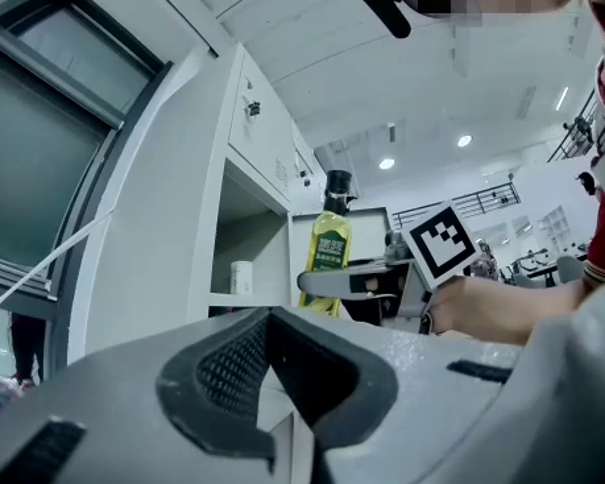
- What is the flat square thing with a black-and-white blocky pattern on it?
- A fiducial marker tag
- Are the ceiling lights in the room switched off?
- No, they're on.
- Could you check which is nearer to the camera, the spot at pixel <164, 340> or the spot at pixel <419, 302>? Answer in a sentence.
- The spot at pixel <164, 340> and the spot at pixel <419, 302> differ in depth, and the closer of them is the spot at pixel <164, 340>.
- I'm trying to figure out how much farther back the spot at pixel <426, 198> is than the spot at pixel <299, 136>. Any idea? Answer in a sentence.
- Taking the spot at pixel <299, 136> as the reference, the spot at pixel <426, 198> is farther away by 492.6 cm.
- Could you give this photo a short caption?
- Gripper view of a yellow bottle by a white cabinet
- The spot at pixel <116, 90> and the spot located at <331, 249>: which is further from the camera? Answer in a sentence.
- Of the pair the spot at pixel <116, 90> and the spot located at <331, 249>, the one farther out is the spot at pixel <116, 90>.
- Work out how far the spot at pixel <228, 223> is from the camera's viewpoint. Answer in a sentence.
- The distance between the lens and the spot at pixel <228, 223> is 60.2 cm.
